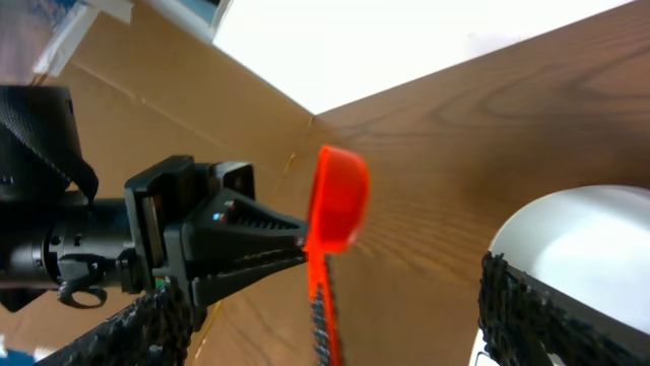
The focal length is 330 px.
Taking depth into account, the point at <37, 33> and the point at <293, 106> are 0.600 metres apart.
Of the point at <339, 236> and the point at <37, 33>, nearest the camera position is the point at <339, 236>.
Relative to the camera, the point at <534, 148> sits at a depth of 0.364 metres.
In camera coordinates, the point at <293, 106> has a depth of 0.975 metres.
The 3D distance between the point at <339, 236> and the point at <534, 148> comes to 0.304 metres.
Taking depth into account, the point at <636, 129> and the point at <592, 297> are 0.170 metres apart.
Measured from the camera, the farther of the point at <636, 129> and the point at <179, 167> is the point at <636, 129>.
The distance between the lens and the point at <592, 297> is 0.229 metres.
